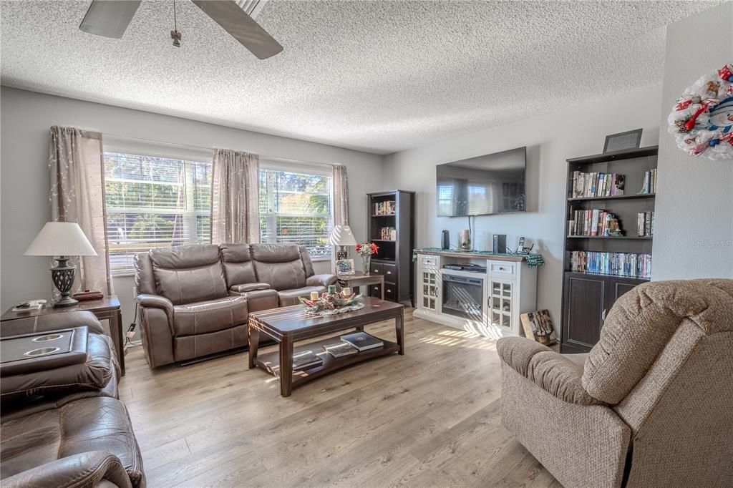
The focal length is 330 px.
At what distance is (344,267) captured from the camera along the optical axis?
452 centimetres

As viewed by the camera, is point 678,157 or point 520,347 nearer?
point 520,347

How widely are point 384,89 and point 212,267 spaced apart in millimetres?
2608

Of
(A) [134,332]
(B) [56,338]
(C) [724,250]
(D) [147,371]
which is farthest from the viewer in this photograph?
(A) [134,332]

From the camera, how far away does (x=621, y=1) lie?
6.02ft

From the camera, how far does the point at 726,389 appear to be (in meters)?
1.12

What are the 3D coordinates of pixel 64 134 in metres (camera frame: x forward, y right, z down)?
(3.16, -2.89, -1.05)

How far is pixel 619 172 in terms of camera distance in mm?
3111

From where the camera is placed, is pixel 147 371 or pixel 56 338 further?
pixel 147 371

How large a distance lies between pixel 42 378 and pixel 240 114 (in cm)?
312

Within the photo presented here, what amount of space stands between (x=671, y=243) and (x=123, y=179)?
4.83m

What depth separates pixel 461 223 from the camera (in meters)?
4.62

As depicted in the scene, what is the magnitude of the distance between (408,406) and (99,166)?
146 inches

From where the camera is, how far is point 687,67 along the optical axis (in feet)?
6.35

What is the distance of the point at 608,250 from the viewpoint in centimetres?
321

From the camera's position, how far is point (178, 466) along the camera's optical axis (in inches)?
65.9

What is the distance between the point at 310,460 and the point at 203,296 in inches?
91.2

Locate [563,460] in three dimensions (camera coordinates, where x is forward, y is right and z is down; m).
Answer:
(1.45, 0.87, 0.95)

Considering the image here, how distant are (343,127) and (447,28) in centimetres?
223

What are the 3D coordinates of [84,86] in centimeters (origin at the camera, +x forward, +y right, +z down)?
(294, -251, -140)

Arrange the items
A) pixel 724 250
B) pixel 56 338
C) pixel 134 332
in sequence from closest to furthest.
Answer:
pixel 56 338
pixel 724 250
pixel 134 332

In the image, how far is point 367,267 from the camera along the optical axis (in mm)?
4504

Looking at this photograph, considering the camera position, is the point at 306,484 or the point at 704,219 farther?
the point at 704,219
